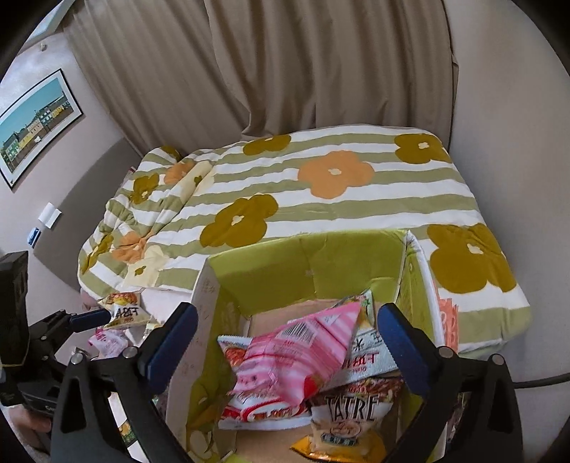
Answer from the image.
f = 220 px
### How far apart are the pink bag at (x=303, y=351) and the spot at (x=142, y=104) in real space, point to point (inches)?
67.2 inches

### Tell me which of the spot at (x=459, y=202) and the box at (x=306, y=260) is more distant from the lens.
The spot at (x=459, y=202)

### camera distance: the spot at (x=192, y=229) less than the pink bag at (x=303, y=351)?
Nope

